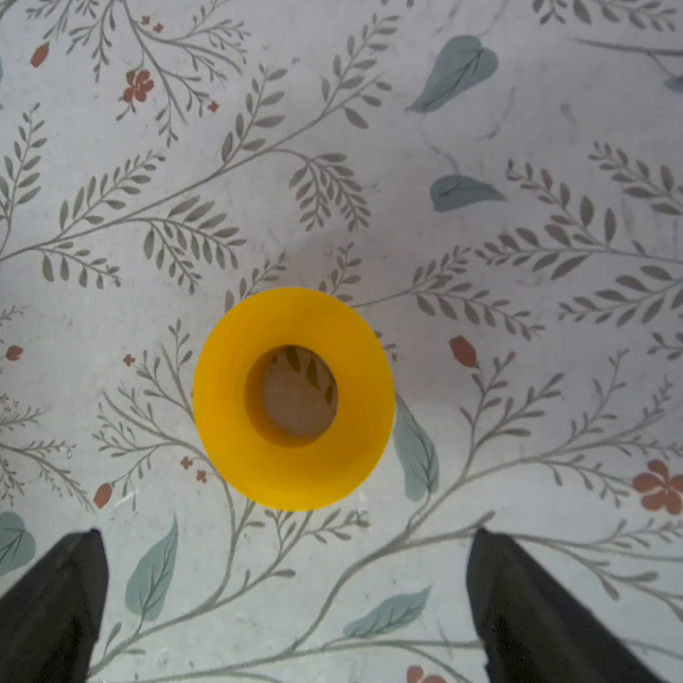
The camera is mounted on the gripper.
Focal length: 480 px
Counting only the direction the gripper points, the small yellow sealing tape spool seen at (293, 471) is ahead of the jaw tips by 3.6cm.
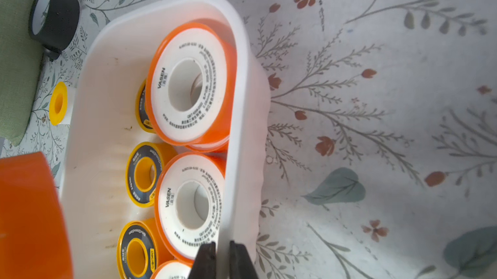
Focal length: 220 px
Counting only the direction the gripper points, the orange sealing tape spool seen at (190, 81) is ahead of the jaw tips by 8.9cm.
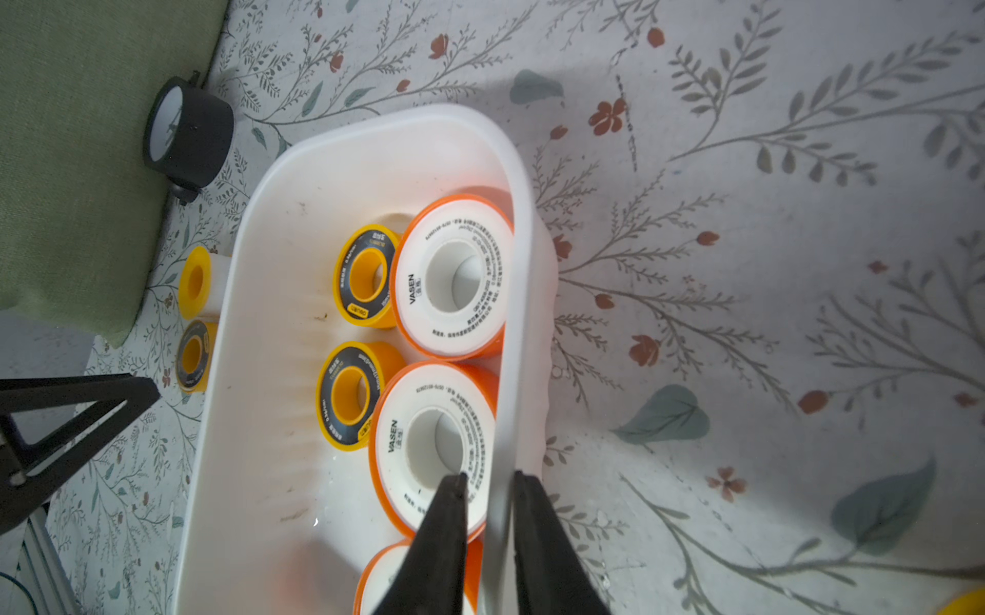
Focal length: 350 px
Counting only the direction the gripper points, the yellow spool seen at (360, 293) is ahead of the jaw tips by 10.6cm.
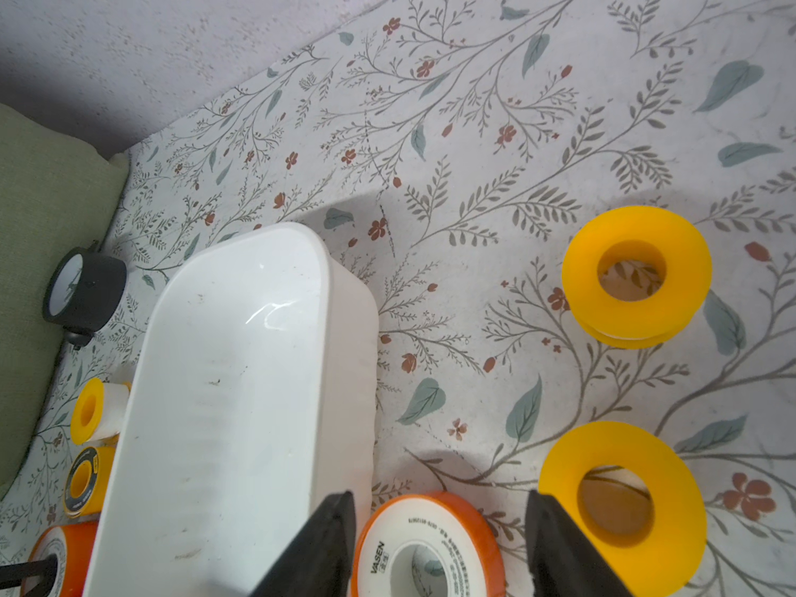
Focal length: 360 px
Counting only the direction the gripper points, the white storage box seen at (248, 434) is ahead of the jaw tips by 14.0cm.
